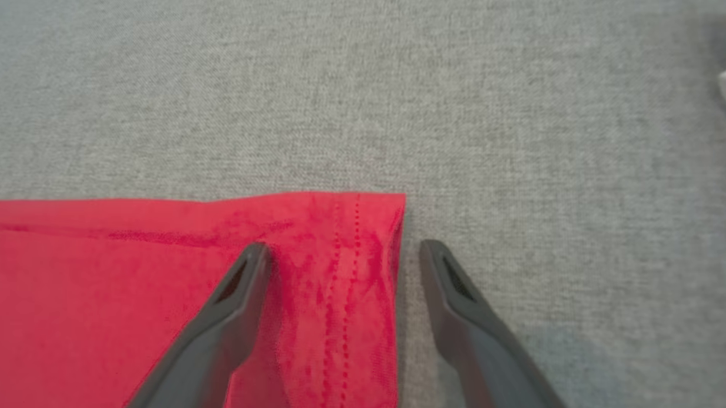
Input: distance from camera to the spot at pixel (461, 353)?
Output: 7.9 cm
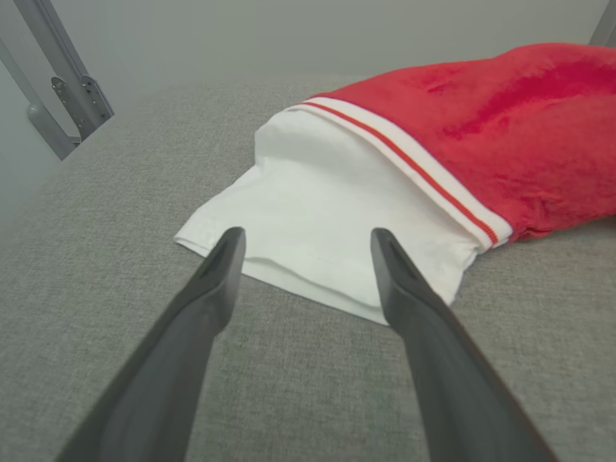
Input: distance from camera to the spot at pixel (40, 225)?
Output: 19.5 cm
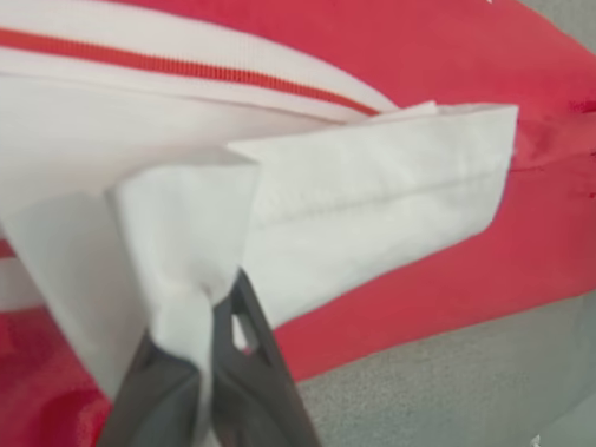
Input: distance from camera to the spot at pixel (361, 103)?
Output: 18.3 cm
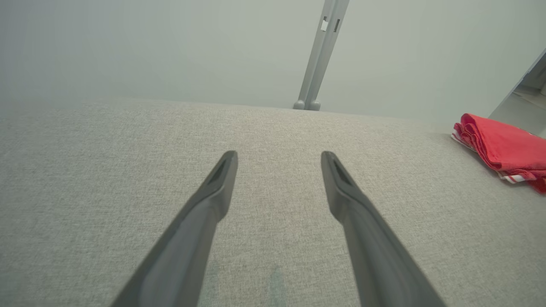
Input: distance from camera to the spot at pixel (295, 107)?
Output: 74.1 cm
